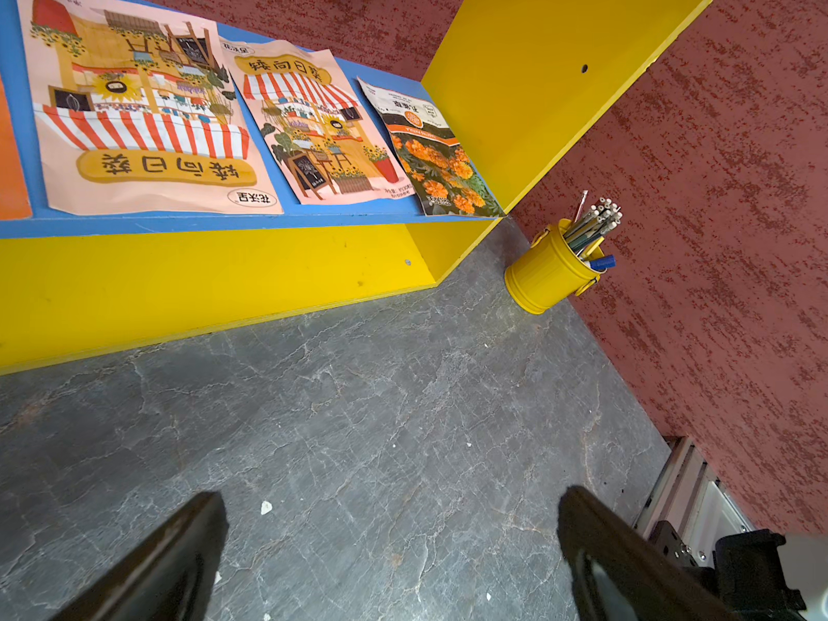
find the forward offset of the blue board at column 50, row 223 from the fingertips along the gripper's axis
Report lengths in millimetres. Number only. 98
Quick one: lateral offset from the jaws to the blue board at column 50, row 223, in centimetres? 15.6 to the left
